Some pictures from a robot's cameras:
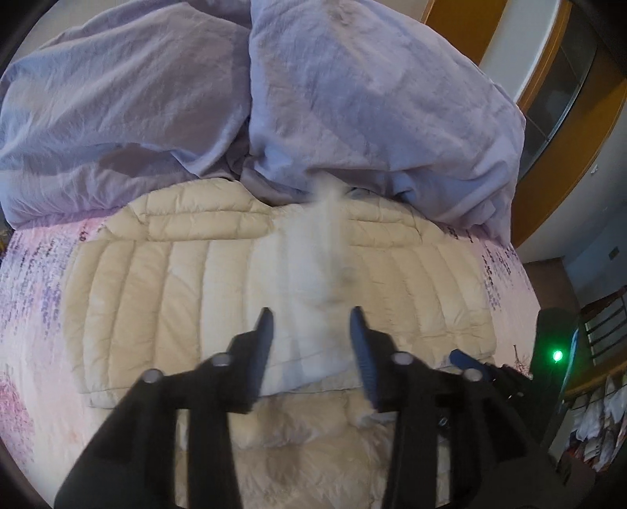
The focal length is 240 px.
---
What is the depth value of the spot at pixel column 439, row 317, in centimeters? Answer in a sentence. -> The depth of the spot at pixel column 439, row 317 is 27.0 cm.
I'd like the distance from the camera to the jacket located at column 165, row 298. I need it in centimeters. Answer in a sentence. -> Looking through the camera, the jacket located at column 165, row 298 is about 21.5 cm away.
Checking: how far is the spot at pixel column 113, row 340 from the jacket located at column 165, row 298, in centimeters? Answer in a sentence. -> The spot at pixel column 113, row 340 and the jacket located at column 165, row 298 sit about 7.9 cm from each other.
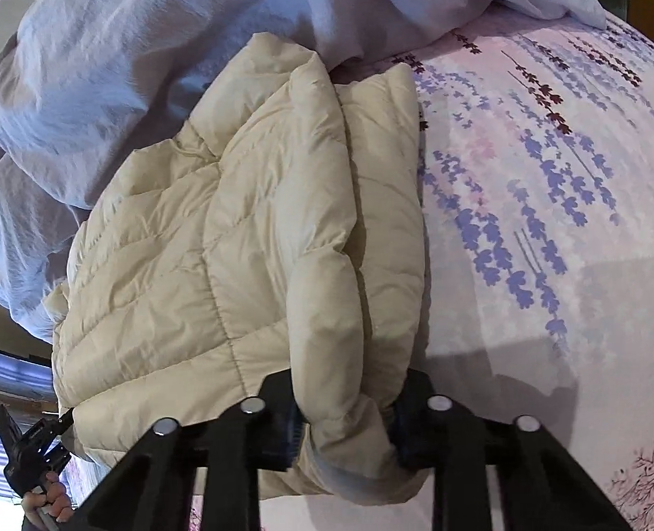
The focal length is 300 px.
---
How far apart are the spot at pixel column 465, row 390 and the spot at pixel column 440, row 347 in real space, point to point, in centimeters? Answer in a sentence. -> The direct distance between the spot at pixel column 465, row 390 and the spot at pixel column 440, row 347 works out to 2.0 cm.
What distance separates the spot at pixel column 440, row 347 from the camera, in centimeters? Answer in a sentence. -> The range from the camera to the spot at pixel column 440, row 347 is 10.3 cm.
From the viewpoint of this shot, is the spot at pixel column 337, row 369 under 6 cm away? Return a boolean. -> false
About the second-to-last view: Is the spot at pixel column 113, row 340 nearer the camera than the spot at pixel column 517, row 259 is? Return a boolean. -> true
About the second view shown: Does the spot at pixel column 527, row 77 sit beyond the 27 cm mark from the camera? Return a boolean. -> false
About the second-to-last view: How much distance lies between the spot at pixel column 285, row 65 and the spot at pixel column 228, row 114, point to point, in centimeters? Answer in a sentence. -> The real-world distance between the spot at pixel column 285, row 65 and the spot at pixel column 228, row 114 is approximately 9.6 cm.
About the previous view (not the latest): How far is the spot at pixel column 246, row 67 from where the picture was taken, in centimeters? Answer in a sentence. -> The distance between the lens and the spot at pixel column 246, row 67 is 22.3 cm.
